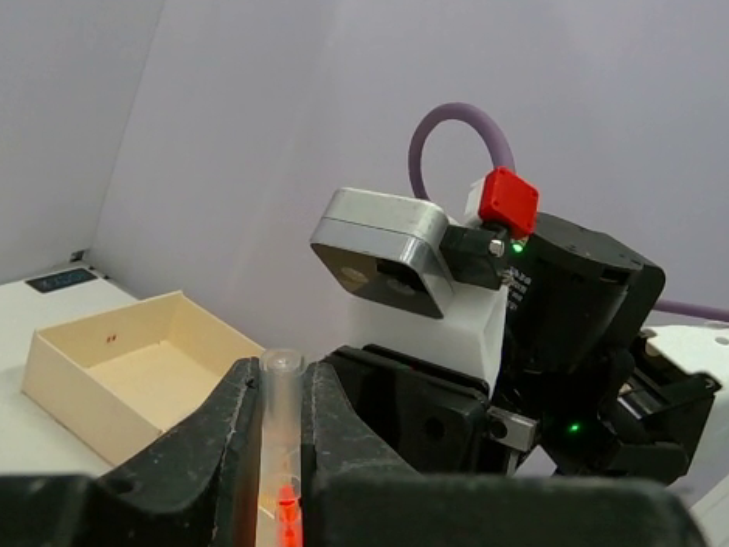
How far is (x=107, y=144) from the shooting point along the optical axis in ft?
2.776

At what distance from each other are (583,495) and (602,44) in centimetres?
72.9

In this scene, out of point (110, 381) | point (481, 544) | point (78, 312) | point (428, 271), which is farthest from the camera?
point (78, 312)

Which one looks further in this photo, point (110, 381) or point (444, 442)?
point (110, 381)

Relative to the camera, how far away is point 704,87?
2.147 feet

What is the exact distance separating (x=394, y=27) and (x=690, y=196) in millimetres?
377

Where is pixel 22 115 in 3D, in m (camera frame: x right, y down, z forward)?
(-0.398, -0.185, 0.683)

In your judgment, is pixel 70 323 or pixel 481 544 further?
pixel 70 323

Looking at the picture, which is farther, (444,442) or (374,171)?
(374,171)

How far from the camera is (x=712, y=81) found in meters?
0.651

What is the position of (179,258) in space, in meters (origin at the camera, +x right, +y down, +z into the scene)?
(-0.272, -0.023, 0.877)

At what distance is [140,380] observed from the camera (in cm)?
67.1

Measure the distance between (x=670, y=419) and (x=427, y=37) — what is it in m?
0.553

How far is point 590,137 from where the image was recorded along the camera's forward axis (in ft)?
2.280

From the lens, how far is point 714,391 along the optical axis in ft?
1.020

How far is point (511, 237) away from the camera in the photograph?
0.654 feet

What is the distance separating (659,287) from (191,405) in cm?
53.1

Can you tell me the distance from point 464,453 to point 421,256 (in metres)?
0.062

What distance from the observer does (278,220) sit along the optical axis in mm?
822

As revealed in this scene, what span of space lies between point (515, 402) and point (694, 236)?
1.677ft

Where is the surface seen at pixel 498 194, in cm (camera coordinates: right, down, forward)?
(4.1, -2.4, 19.5)

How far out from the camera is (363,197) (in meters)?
0.200

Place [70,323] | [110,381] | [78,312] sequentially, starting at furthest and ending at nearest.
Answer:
[78,312] → [110,381] → [70,323]
